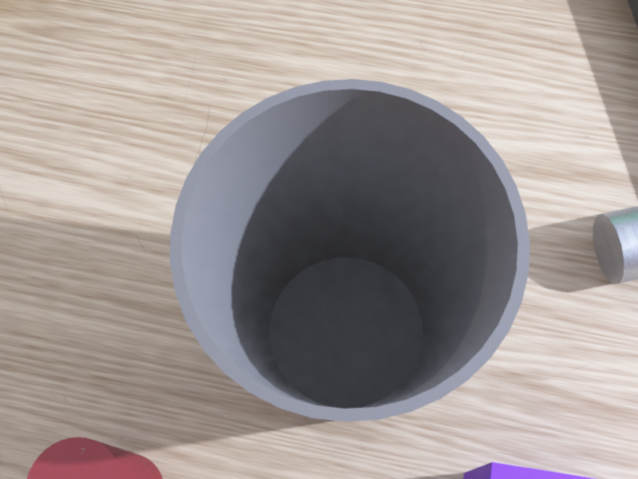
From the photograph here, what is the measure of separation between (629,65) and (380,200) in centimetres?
14.4

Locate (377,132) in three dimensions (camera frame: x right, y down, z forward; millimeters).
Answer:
(17, -31, 239)

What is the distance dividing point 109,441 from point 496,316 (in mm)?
163

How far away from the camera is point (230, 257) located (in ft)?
0.832

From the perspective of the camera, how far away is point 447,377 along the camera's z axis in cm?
20.1

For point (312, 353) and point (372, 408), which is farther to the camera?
point (312, 353)

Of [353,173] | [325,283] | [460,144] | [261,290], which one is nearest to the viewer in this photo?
[460,144]

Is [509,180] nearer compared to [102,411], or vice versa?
[509,180]

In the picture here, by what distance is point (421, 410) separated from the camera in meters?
0.305

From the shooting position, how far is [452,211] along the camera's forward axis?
0.816ft

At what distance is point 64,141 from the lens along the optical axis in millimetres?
343

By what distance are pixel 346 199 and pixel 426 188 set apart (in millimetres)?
34

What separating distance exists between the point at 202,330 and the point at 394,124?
0.261ft

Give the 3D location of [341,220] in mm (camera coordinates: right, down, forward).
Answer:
(8, -7, 292)

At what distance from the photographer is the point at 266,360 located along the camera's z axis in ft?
0.940

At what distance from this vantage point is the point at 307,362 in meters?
0.308

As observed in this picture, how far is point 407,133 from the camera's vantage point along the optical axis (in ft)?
0.770
